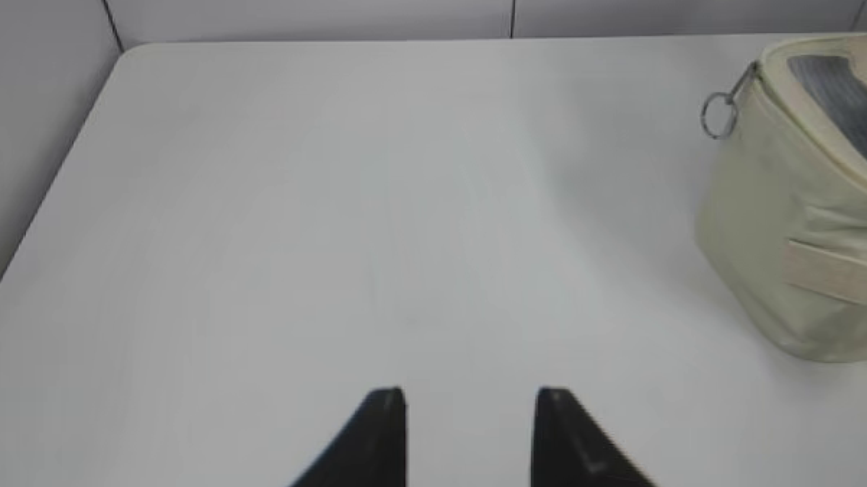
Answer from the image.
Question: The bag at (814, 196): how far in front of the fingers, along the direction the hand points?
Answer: 258 mm

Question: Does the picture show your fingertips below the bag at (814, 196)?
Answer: yes

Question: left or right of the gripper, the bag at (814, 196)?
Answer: right

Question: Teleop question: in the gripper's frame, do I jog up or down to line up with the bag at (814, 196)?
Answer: down

